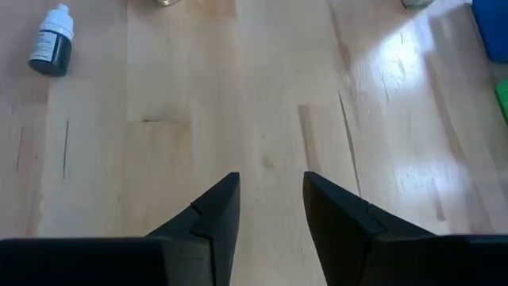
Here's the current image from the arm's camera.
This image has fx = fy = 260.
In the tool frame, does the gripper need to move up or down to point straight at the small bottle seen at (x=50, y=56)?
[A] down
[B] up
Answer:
B
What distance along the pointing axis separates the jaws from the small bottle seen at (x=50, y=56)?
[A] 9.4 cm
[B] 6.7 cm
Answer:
B
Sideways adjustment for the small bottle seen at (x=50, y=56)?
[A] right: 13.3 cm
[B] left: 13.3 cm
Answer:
B
